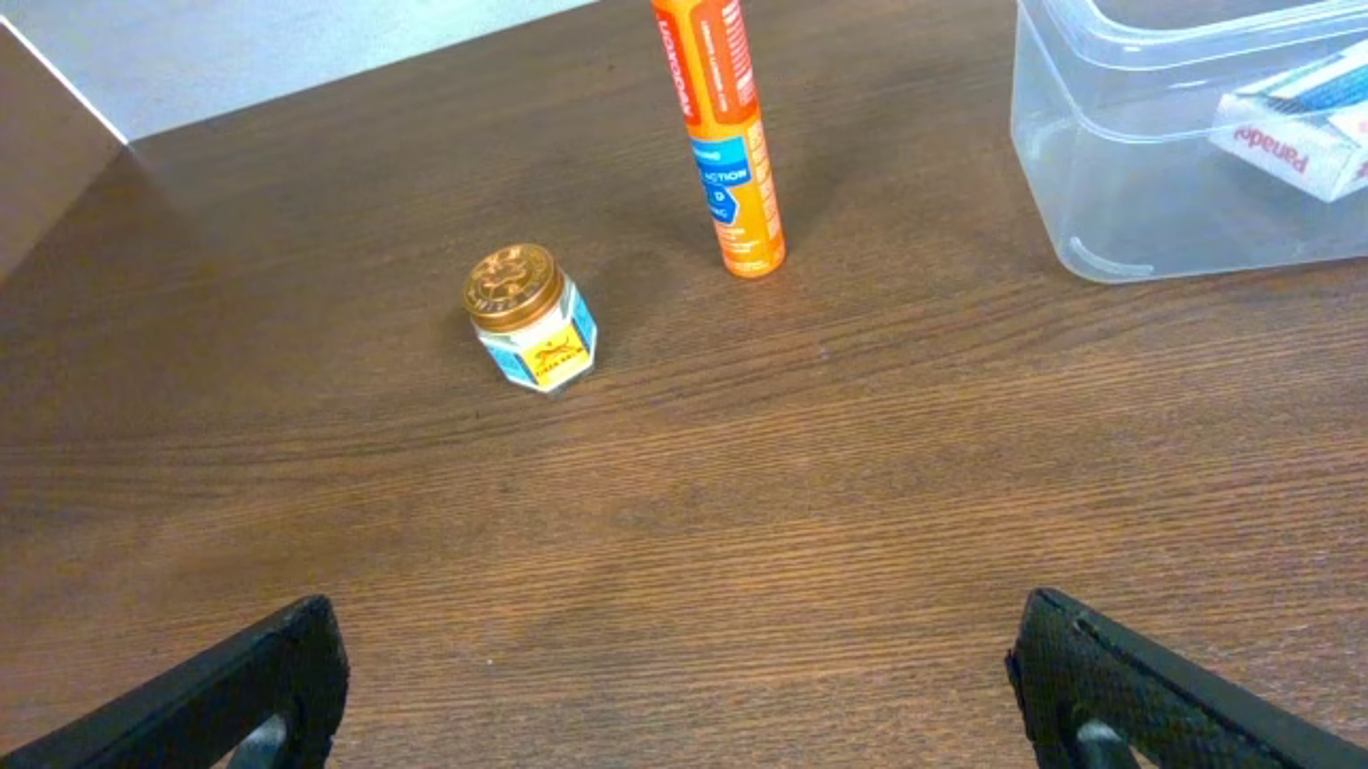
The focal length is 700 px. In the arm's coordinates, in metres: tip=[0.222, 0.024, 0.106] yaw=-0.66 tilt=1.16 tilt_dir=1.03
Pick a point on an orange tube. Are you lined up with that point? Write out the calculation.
Orange tube: pixel (719, 139)
Where the gripper would land, going straight down: below the picture
Gap right in the picture ≈ 0.000 m
Gap up in the picture ≈ 0.197 m
Picture right, in the arm's axes = (cos(yaw), sin(yaw)) = (cos(-0.66), sin(-0.66)) = (0.790, -0.613)
Picture up, in the arm's axes = (-sin(yaw), cos(yaw)) = (0.613, 0.790)
Move = gap right * picture right + gap up * picture up = 0.000 * (0.790, -0.613) + 0.197 * (0.613, 0.790) = (0.121, 0.156) m
New position = tip + move = (0.222, 0.024) + (0.121, 0.156) = (0.343, 0.180) m
Length of the move = sqrt(0.121^2 + 0.156^2) = 0.197 m
Lined up (within 0.02 m)? 0.197 >= 0.02, so no
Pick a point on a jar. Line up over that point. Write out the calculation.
Jar: pixel (526, 317)
Where the gripper would land, going straight down: below the picture
Gap right in the picture ≈ -0.081 m
Gap up in the picture ≈ 0.152 m
Picture right, in the arm's axes = (cos(yaw), sin(yaw)) = (cos(-0.66), sin(-0.66)) = (0.790, -0.613)
Picture up, in the arm's axes = (-sin(yaw), cos(yaw)) = (0.613, 0.790)
Move = gap right * picture right + gap up * picture up = -0.081 * (0.790, -0.613) + 0.152 * (0.613, 0.790) = (0.029, 0.170) m
New position = tip + move = (0.222, 0.024) + (0.029, 0.170) = (0.251, 0.194) m
Length of the move = sqrt(0.029^2 + 0.170^2) = 0.172 m
Lined up already (within 0.02 m)? 0.172 >= 0.02, so no
